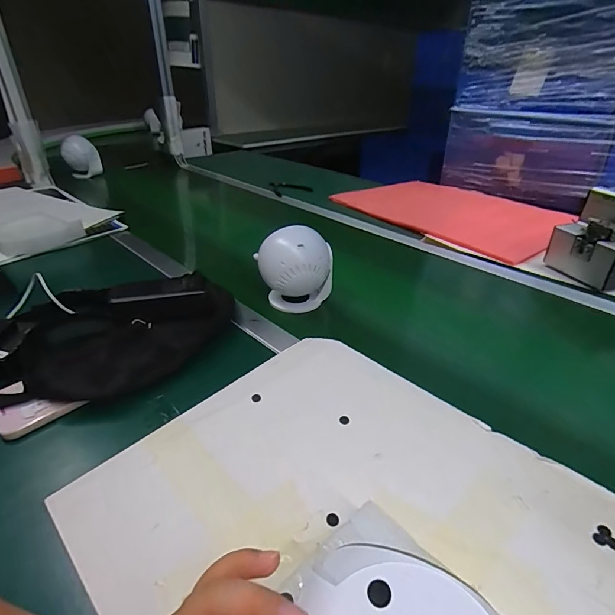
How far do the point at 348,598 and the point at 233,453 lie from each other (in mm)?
230

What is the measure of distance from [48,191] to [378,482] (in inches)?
48.52

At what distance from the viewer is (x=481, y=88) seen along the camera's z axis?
3.430 ft

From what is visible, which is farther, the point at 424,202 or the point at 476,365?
the point at 476,365

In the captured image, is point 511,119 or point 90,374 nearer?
point 90,374

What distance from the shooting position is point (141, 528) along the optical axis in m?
0.317

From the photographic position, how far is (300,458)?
0.377 metres

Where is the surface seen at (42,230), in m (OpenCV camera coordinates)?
(-0.525, -0.152, 0.765)

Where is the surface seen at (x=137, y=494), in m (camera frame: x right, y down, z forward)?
(-0.150, 0.164, 0.340)

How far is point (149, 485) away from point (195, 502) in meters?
0.047

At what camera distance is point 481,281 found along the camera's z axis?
1239 millimetres

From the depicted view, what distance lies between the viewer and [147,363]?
46.1 centimetres

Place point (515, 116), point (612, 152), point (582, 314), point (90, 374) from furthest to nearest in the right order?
point (582, 314) > point (515, 116) > point (612, 152) > point (90, 374)

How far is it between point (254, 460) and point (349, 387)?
5.40 inches

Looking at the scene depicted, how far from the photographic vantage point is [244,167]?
4.746 feet

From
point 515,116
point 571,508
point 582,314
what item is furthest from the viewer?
point 582,314

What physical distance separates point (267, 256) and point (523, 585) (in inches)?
18.10

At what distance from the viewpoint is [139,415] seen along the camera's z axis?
1.390ft

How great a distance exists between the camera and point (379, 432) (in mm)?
396

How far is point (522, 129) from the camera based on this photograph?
3.341 feet

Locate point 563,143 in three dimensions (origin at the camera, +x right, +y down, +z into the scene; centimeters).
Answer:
(64.0, -41.0, 96.5)

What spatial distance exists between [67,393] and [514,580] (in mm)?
454

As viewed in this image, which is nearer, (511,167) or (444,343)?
(511,167)
